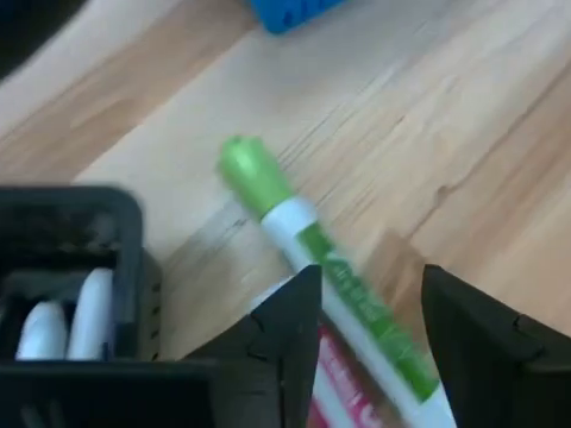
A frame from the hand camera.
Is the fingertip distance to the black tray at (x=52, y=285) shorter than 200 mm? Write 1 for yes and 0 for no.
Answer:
1
